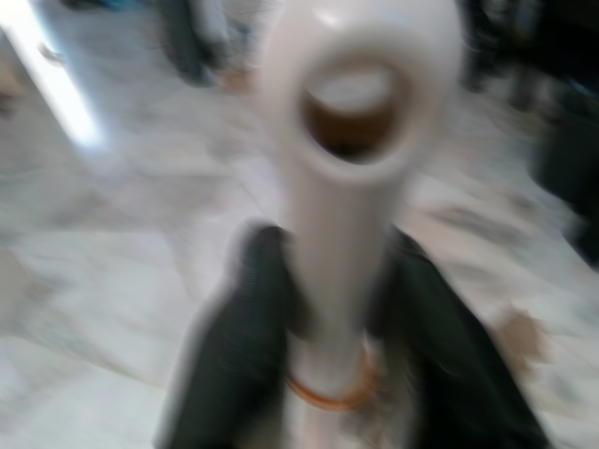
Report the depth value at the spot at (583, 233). The spot at (583, 233) appears at a camera distance of 99.6 cm.
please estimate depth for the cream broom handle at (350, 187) In camera coordinates, the cream broom handle at (350, 187) has a depth of 5.9 cm.
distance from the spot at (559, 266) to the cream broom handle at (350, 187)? The spot at (559, 266) and the cream broom handle at (350, 187) sit about 113.5 cm from each other.
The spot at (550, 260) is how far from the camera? In this image, the depth of the spot at (550, 260) is roughly 99.5 cm.
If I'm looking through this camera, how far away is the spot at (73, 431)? The spot at (73, 431) has a depth from the camera of 78.8 cm.
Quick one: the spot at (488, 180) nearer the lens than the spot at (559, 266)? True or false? false
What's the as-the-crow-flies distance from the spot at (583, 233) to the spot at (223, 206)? The straight-line distance between the spot at (583, 233) and the spot at (223, 206) is 101.6 cm.
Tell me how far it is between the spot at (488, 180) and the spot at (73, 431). The distance from the spot at (488, 180) to the spot at (73, 431) is 128.8 cm.
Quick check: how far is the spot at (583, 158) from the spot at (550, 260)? The actual distance between the spot at (583, 158) and the spot at (550, 260) is close to 30.3 cm.
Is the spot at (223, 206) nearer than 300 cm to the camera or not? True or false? true
